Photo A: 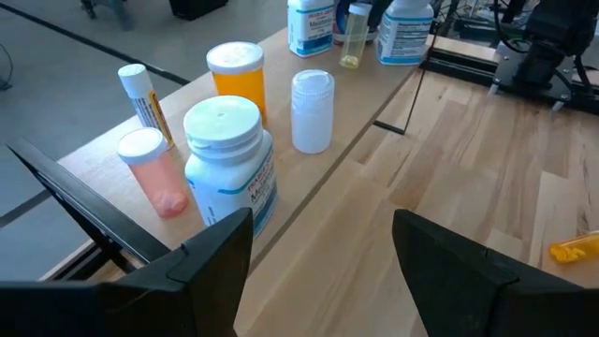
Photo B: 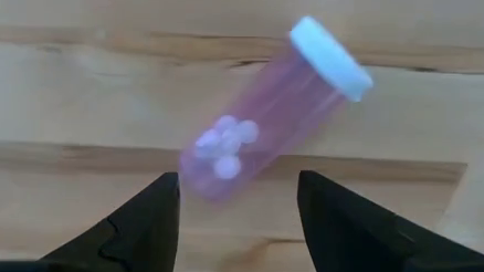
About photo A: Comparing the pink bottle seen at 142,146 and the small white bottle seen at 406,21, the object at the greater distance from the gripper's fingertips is the small white bottle.
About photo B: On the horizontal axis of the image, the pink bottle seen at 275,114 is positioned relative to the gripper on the right.
